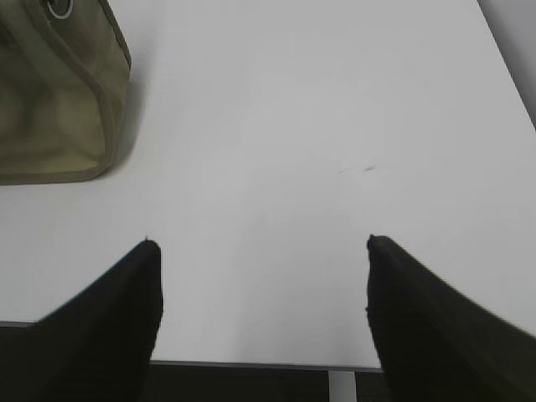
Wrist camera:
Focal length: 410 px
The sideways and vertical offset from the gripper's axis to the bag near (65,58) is 5.6 inches to the left and 1.3 inches up.
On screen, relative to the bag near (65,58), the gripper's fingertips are lower.
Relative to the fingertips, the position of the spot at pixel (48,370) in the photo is lower.
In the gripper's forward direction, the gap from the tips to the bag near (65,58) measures 8.7 inches.
